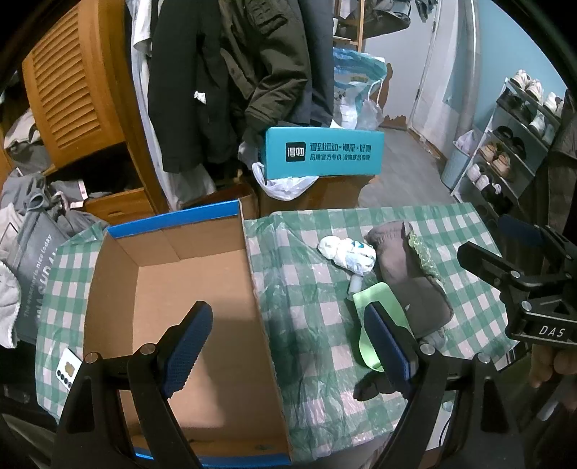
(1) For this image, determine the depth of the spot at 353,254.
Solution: 13.2 inches
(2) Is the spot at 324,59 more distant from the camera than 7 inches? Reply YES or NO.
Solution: YES
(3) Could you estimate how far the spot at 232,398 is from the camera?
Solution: 9.2 inches
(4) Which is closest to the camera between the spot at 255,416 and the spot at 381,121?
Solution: the spot at 255,416
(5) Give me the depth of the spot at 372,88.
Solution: 17.7 inches
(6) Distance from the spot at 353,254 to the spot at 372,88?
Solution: 18.2 inches
